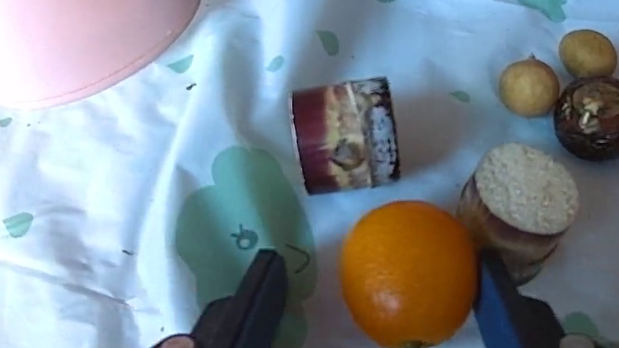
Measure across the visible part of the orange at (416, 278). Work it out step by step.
Actual size ~ 3.4 cm
Edge pixels: (339, 278), (477, 278)
Size in pixels = 477 - 339 = 138 px
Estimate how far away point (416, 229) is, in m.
0.11
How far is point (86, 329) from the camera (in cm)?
10.3
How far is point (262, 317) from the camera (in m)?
0.09
